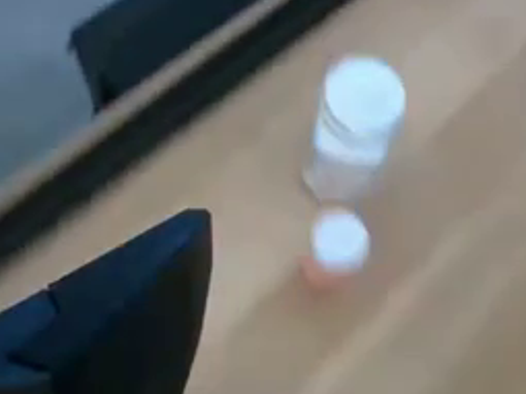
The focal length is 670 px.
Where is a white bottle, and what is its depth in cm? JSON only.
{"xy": [359, 110], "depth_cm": 31.0}
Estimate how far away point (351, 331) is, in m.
0.349
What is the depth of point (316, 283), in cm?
35.3
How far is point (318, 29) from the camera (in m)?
0.425
